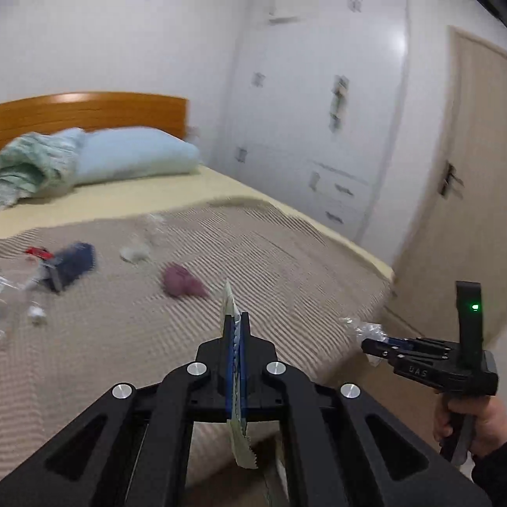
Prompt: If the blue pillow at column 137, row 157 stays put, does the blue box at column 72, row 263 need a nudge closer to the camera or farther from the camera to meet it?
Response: farther

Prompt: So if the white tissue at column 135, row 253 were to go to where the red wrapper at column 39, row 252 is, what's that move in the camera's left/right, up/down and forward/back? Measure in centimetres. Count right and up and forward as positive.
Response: (-24.0, +0.2, -13.8)

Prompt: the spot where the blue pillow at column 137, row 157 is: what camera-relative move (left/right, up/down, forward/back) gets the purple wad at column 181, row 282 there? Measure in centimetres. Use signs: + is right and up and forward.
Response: (-44.0, +63.7, +67.6)

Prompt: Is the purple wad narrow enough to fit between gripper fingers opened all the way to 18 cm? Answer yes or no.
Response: yes

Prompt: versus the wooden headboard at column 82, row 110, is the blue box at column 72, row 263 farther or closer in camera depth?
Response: closer

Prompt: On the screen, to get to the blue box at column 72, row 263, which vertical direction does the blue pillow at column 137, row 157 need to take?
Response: down

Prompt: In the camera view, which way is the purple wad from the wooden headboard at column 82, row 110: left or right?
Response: right

